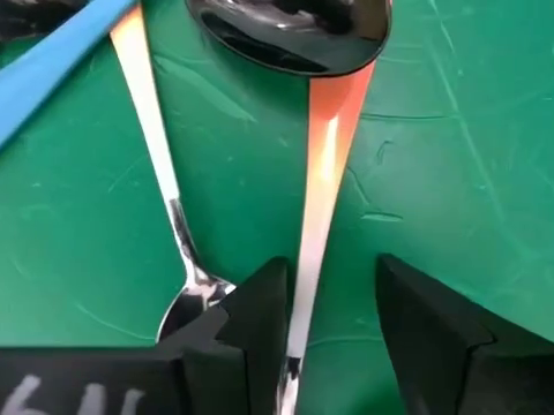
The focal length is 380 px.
For a loop over y counting down from height-1 in top-left-origin pixel coordinates, which is reached first, the orange-red-handled spoon seen at (322, 173) or the blue handle seen at (17, 97)?
the orange-red-handled spoon
Taking the blue handle seen at (17, 97) as zero, is the gripper's sideways error toward the camera's right or left?
right
Starting at the blue handle seen at (17, 97) and applying the offset to the orange-red-handled spoon seen at (322, 173) twice, on which side of the orange-red-handled spoon seen at (322, 173) do you land, left or right?
right
